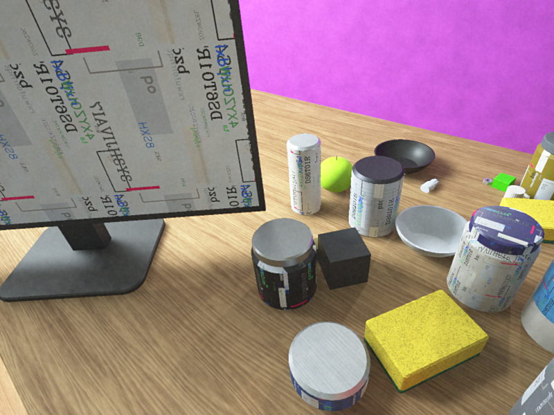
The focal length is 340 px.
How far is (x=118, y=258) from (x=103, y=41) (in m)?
0.317

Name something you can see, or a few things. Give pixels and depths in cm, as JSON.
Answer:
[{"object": "monitor", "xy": [118, 135], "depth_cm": 41.7}, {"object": "can", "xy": [375, 195], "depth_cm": 47.9}, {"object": "bowl", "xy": [431, 229], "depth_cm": 53.1}, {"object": "cube", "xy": [343, 258], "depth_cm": 43.2}]

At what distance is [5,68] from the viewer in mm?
367

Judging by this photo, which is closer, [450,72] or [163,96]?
[163,96]

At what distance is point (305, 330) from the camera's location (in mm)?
378

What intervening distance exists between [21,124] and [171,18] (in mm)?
231

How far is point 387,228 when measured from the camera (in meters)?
0.521

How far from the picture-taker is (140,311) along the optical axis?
46.0cm

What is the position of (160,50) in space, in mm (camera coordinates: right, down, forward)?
(-124, -167, 358)

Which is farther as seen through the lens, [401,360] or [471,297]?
[471,297]

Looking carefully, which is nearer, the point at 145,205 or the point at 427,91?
the point at 145,205

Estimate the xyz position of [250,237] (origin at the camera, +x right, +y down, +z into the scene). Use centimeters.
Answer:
(-4.4, 5.0, 55.8)

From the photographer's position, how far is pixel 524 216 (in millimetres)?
378

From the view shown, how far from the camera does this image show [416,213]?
53.8 cm

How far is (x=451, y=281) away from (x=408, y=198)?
0.205 metres

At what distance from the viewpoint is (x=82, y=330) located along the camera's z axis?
44.3 cm

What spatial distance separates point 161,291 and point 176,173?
0.172 m

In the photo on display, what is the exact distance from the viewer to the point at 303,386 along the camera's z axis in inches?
13.13
